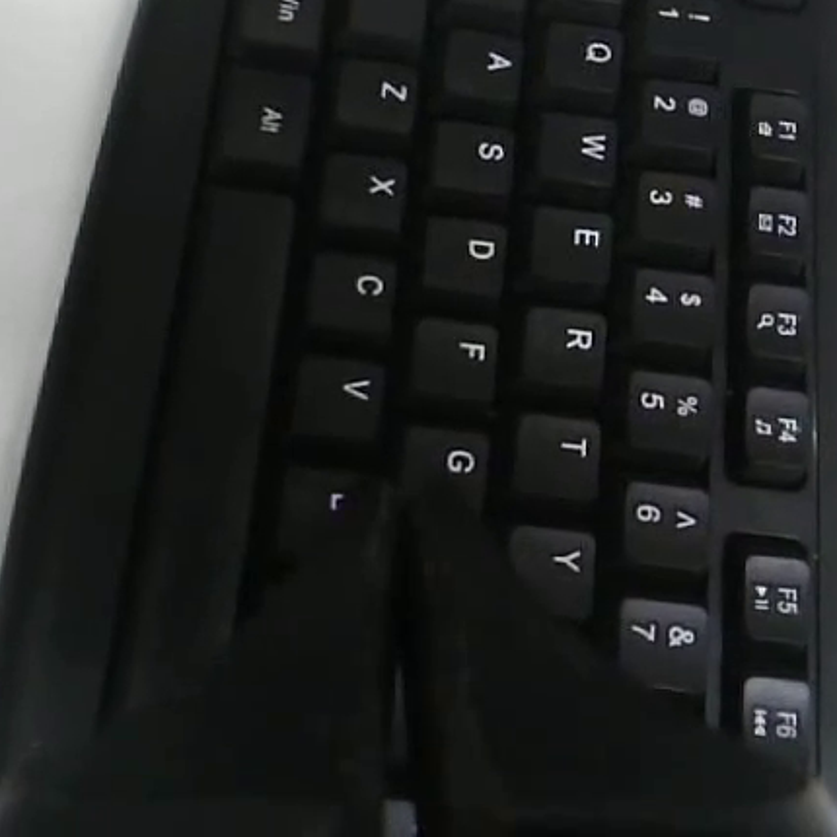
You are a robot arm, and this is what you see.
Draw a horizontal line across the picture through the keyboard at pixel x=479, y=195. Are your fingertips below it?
Yes
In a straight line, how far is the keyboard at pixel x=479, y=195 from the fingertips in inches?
Approximately 3.1 inches
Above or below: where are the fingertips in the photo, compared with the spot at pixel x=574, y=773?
Above
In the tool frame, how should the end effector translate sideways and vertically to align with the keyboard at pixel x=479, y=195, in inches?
Right 0.6 inches; up 1.4 inches
